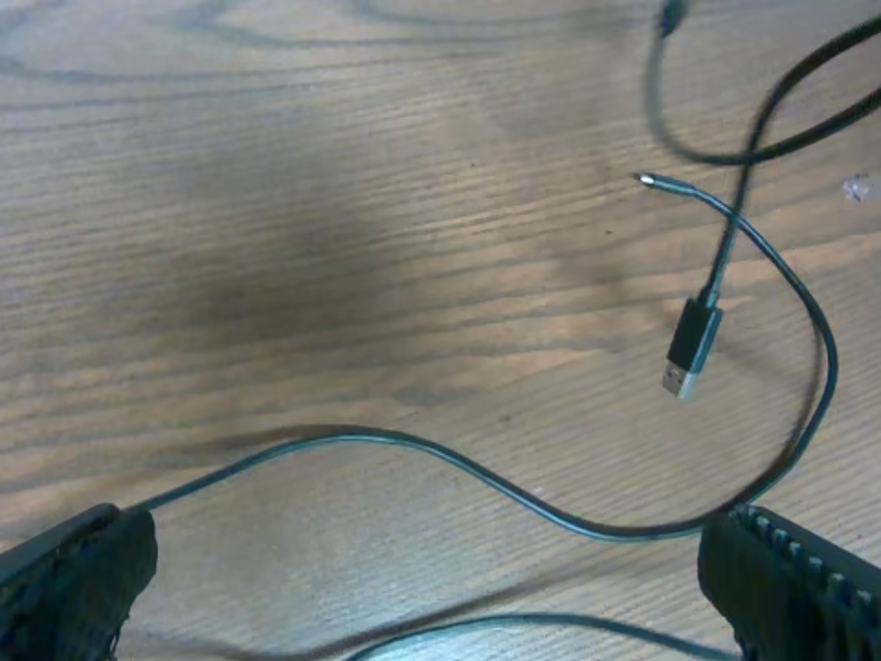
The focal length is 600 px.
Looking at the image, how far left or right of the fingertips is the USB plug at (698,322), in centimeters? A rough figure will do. 14 centimeters to the right
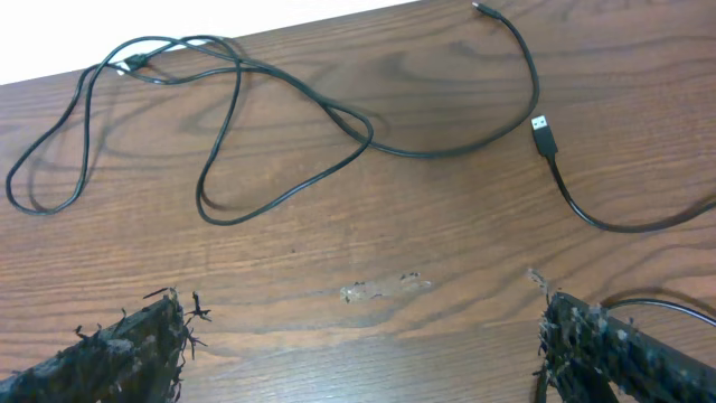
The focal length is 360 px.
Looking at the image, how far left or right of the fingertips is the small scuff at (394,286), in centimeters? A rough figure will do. 3 centimeters to the right
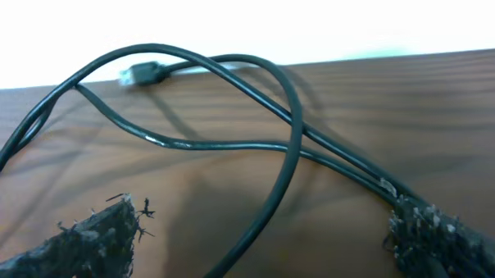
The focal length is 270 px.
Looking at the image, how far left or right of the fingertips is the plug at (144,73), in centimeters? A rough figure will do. 8 centimeters to the left
